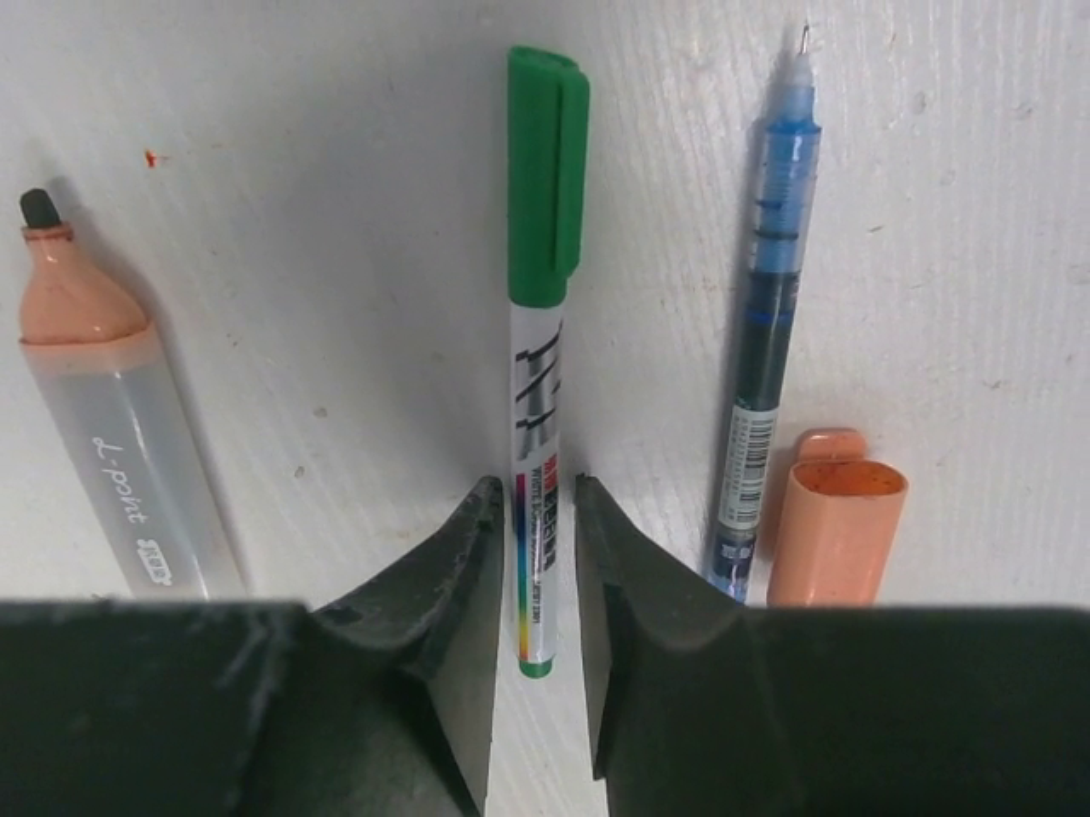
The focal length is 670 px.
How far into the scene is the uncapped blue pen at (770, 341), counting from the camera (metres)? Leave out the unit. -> 0.126
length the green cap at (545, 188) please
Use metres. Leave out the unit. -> 0.041
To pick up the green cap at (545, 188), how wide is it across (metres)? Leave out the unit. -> 0.013
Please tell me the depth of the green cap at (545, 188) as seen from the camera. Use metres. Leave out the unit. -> 0.110
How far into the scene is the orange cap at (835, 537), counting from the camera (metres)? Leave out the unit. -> 0.137
